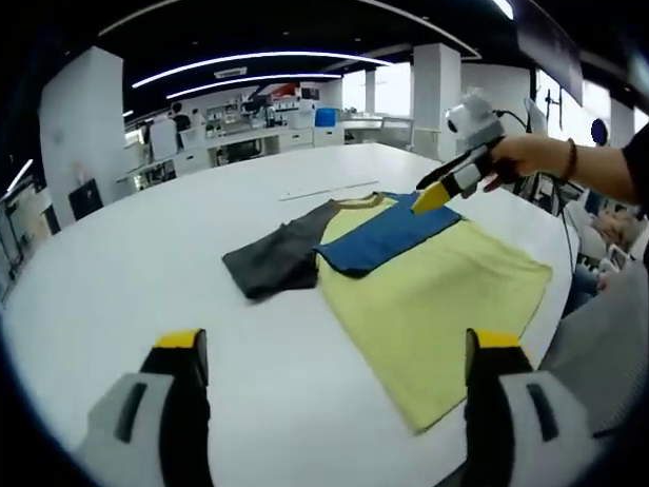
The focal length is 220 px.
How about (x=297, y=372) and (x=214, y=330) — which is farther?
(x=214, y=330)

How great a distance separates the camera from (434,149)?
3644mm

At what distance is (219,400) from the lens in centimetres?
15.9

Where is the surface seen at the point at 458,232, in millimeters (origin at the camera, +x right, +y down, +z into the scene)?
(263, -21, 379)

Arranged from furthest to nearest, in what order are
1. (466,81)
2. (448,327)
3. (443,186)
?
1. (466,81)
2. (443,186)
3. (448,327)

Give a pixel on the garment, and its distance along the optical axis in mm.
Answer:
(408, 280), 288 mm

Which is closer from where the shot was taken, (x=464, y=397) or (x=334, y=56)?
(x=464, y=397)

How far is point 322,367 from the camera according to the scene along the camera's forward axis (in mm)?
196

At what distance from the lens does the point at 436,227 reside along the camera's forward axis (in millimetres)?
391

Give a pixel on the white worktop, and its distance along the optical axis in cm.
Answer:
(144,266), 33.4 cm

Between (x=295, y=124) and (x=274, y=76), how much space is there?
501.0cm

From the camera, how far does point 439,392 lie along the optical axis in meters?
0.155

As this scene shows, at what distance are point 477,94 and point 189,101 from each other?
764.4 cm

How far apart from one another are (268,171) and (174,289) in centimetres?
60.8

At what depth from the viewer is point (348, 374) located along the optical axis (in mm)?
187

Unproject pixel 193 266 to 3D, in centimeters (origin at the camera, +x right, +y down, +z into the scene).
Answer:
(-22.6, 4.0, 33.4)

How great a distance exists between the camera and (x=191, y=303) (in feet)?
0.870

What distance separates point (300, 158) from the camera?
3.025 feet

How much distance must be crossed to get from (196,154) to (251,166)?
4.965ft
